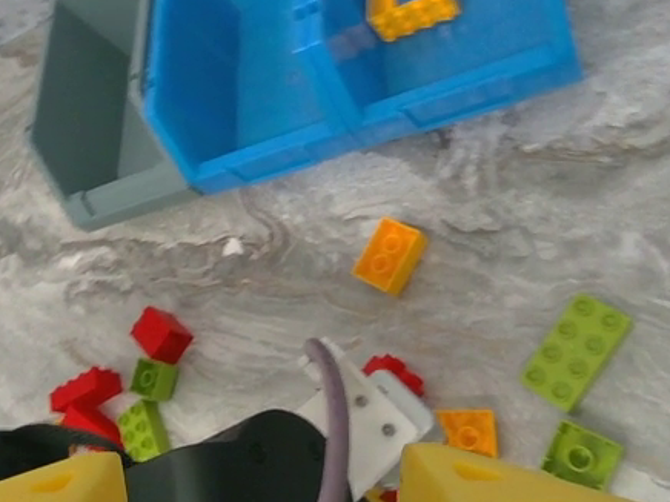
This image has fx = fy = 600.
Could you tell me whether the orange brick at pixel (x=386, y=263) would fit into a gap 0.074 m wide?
Yes.

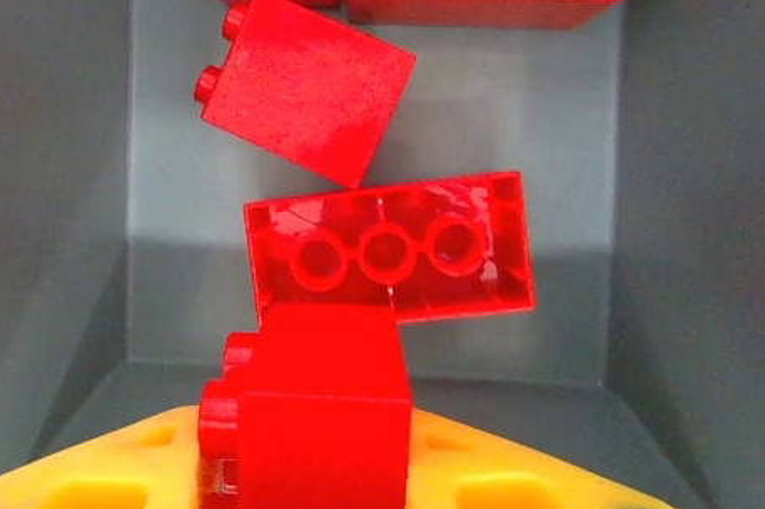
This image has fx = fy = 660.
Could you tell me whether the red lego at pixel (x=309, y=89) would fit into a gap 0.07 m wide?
Yes.

